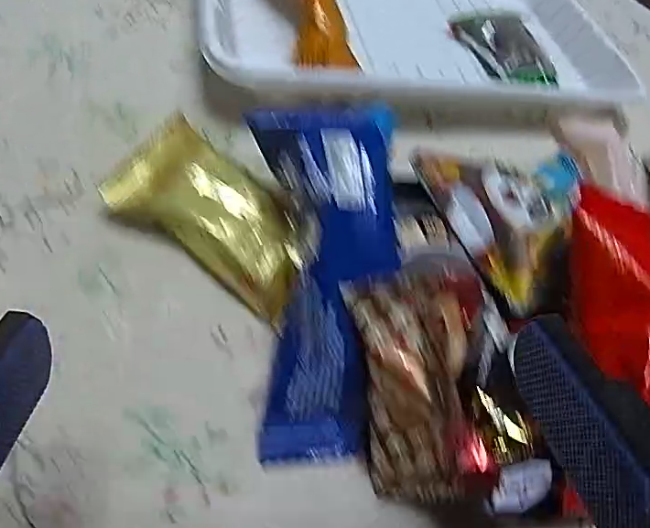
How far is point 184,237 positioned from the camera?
0.773ft

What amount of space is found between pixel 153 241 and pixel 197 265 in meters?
0.02

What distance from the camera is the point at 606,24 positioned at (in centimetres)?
46.4

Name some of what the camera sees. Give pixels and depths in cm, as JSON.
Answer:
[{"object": "white tray", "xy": [592, 67], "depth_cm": 36.5}]

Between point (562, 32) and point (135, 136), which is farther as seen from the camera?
point (562, 32)

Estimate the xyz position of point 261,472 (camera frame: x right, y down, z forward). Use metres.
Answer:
(-0.022, 0.078, 0.199)

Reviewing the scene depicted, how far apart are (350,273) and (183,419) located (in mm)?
83

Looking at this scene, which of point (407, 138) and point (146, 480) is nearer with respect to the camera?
point (146, 480)

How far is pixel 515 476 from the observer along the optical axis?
0.582 feet

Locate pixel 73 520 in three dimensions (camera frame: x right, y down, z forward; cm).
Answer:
(-8.5, 9.4, 17.1)

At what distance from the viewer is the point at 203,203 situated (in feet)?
0.76

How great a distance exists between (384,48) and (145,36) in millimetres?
156

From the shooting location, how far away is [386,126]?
231 millimetres

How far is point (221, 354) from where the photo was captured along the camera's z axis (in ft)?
0.72

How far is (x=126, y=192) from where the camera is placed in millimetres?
233

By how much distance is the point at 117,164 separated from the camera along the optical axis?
0.843 feet

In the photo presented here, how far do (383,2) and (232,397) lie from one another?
31.1cm

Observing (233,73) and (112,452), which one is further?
(233,73)
